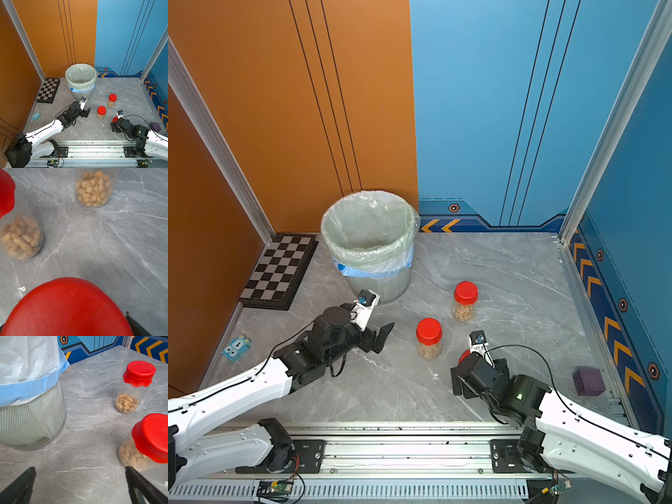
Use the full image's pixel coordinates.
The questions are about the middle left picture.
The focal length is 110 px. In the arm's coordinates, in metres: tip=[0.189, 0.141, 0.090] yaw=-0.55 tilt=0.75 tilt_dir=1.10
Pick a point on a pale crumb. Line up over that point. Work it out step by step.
Pale crumb: pixel (22, 288)
Going straight down, the gripper lands at: (75, 309)
Gap right in the image ≈ -0.092 m
Gap up in the image ≈ 0.032 m
Image right, in the arm's axes = (cos(yaw), sin(yaw)) = (cos(-0.55), sin(-0.55)) = (0.853, -0.523)
Image up, in the arm's axes = (-sin(yaw), cos(yaw)) = (0.523, 0.853)
Move = gap right × image right + gap up × image up = -0.092 × (0.853, -0.523) + 0.032 × (0.523, 0.853) = (-0.062, 0.075) m
New position = tip + move = (0.189, 0.141) + (-0.062, 0.075) = (0.127, 0.216) m
Length of the move = √((-0.062)² + 0.075²) = 0.097 m
Already lined up (within 0.02 m)? 0.097 ≥ 0.02, so no
